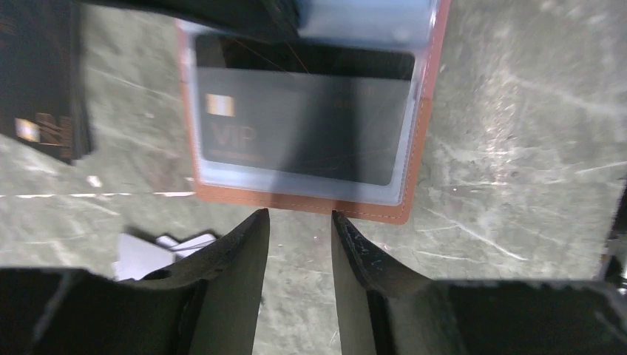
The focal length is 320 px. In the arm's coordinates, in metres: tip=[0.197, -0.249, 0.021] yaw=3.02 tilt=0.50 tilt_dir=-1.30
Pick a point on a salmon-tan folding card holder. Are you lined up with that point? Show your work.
Salmon-tan folding card holder: pixel (307, 109)
Going straight down, the gripper lands at: (303, 208)
Error right in the picture ≈ 0.003 m
Error up in the picture ≈ 0.050 m
Picture right, in the arm's axes = (cos(yaw), sin(yaw)) = (cos(3.02), sin(3.02)) = (-0.993, 0.121)
Picture up, in the arm's axes = (-sin(yaw), cos(yaw)) = (-0.121, -0.993)
Move = error right * picture right + error up * picture up = 0.003 * (-0.993, 0.121) + 0.050 * (-0.121, -0.993) = (-0.009, -0.049) m
New position = tip + move = (0.197, -0.249) + (-0.009, -0.049) = (0.188, -0.298) m
Length of the move = sqrt((-0.009)^2 + (-0.049)^2) = 0.050 m
Lined up (within 0.02 m)? 0.050 >= 0.02, so no
